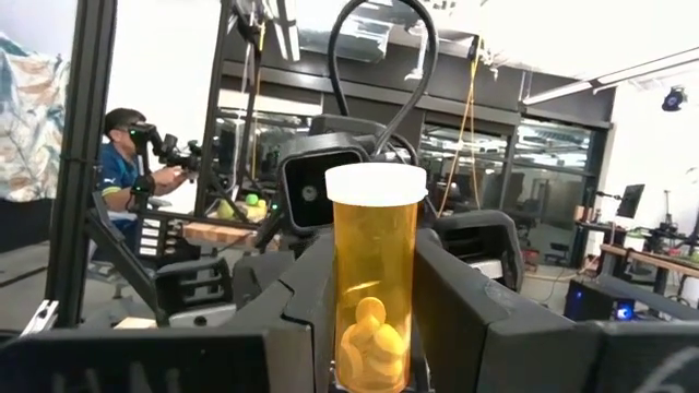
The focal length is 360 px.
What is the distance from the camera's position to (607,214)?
3.643 m

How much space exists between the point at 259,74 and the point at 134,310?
2.687 m

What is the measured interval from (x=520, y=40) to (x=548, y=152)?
1684 millimetres

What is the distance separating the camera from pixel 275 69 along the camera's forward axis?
3.939m

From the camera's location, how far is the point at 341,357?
95mm

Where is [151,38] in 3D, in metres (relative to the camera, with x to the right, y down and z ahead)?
(-1.819, -1.442, 3.266)

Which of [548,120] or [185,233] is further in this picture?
[548,120]

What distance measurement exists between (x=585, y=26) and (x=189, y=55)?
3665 mm

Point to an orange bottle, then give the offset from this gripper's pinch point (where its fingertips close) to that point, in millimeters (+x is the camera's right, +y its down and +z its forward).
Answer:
(374, 286), offset (-4, 5, -20)

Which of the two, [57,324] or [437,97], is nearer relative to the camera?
[57,324]

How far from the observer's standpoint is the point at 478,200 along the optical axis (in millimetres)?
4529

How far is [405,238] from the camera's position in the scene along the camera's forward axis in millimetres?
88

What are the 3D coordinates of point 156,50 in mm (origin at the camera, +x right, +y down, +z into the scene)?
(-1779, -1339, 3289)

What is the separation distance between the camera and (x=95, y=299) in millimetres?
2086

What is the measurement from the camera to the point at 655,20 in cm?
290.5

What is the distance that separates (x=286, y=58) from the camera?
12.898 feet

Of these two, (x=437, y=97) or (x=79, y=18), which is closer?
(x=79, y=18)

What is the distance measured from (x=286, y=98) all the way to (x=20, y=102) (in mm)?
2382
